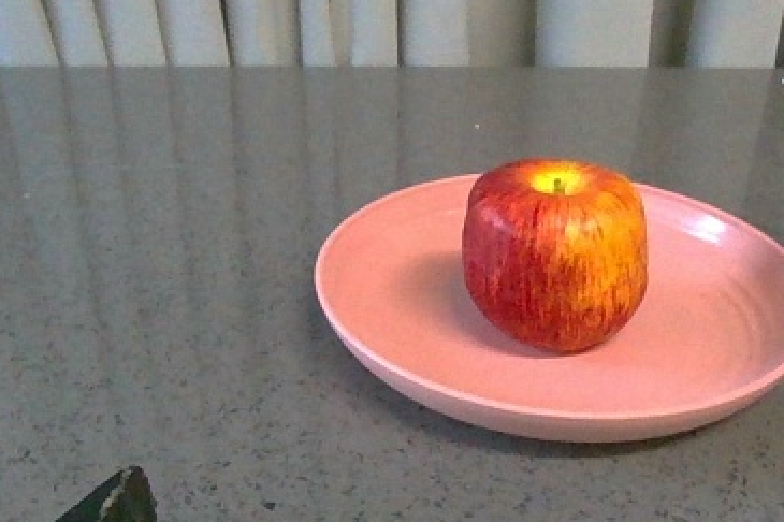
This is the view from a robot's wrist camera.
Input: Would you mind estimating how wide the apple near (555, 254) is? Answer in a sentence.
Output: The apple near (555, 254) is approximately 2.7 in in width.
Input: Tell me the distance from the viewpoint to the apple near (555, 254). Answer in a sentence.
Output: The distance between the camera and the apple near (555, 254) comes out to 11.7 in.
